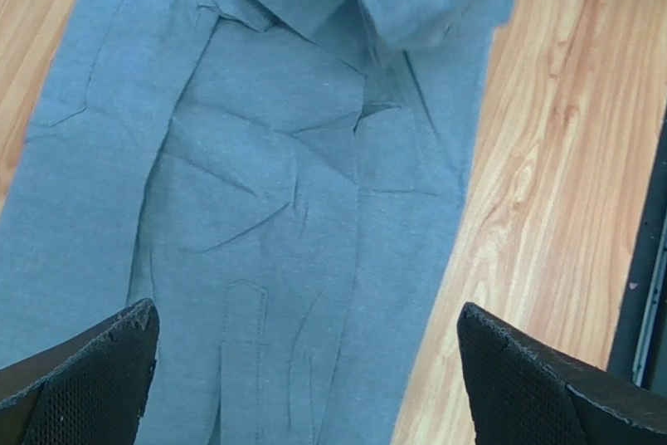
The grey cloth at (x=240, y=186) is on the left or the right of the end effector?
Left.
